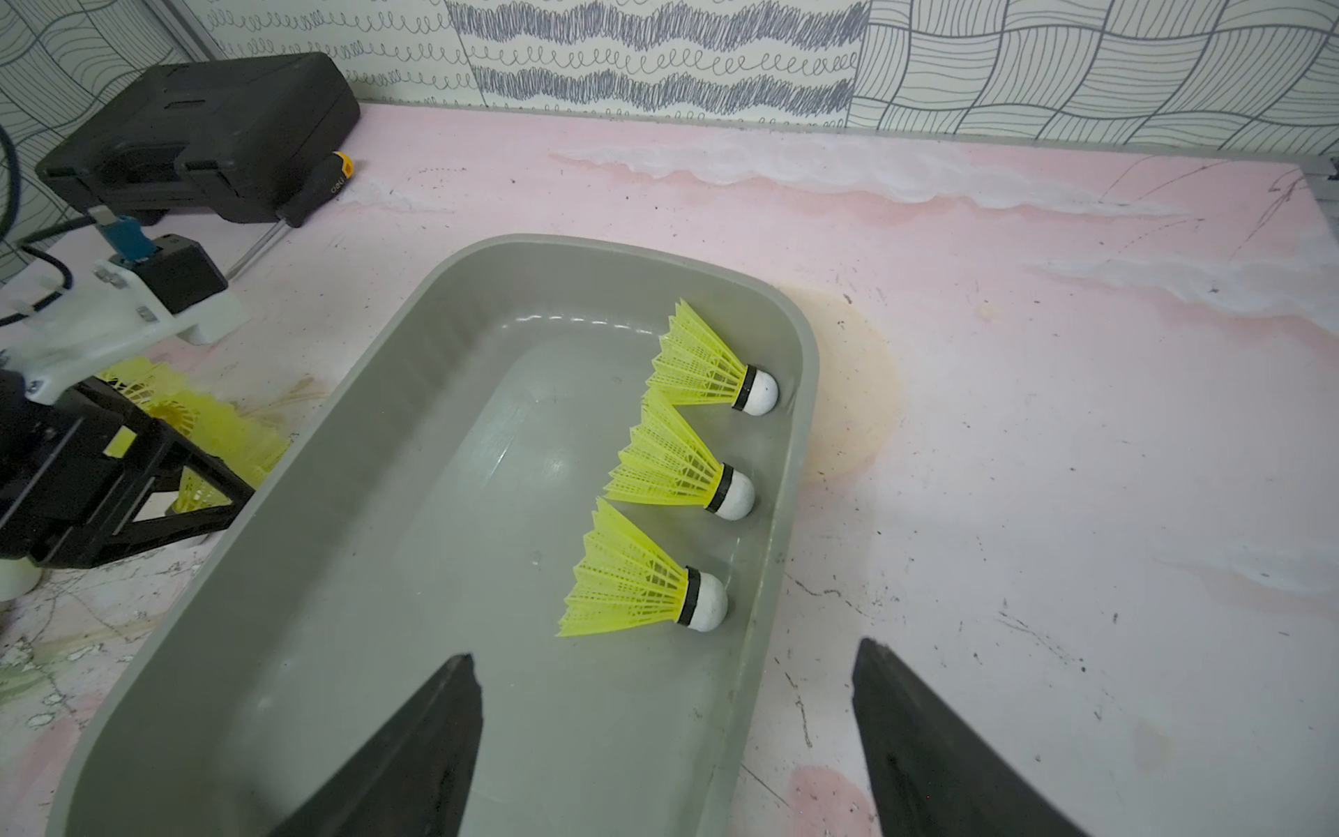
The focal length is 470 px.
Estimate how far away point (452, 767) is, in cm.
8.3
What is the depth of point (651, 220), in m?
0.41
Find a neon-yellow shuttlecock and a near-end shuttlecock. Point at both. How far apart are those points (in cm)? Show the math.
Neon-yellow shuttlecock: pixel (225, 434), depth ≈ 33.8 cm
Near-end shuttlecock: pixel (699, 370), depth ≈ 27.3 cm
Gap in the image plane ≈ 34.1 cm
Depth gap = 33.8 - 27.3 = 6.5 cm
Straight-line distance = sqrt(gap in the image plane^2 + depth gap^2) = sqrt(34.1^2 + 6.5^2) = 34.7 cm
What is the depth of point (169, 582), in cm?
29.0
